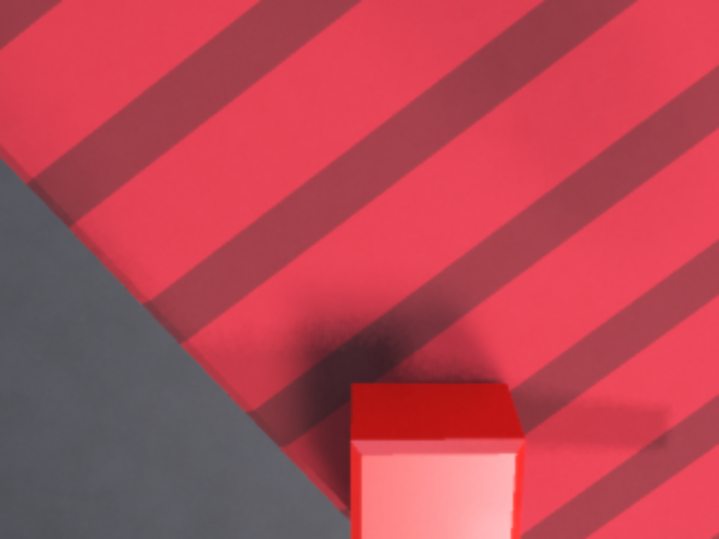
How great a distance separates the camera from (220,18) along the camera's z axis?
0.152m

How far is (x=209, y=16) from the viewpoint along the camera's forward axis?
15.2 cm

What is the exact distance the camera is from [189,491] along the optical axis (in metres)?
1.087

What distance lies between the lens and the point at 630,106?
15.4 cm

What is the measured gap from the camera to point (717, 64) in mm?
152

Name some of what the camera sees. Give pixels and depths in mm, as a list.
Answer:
- cube (435, 487): 145 mm
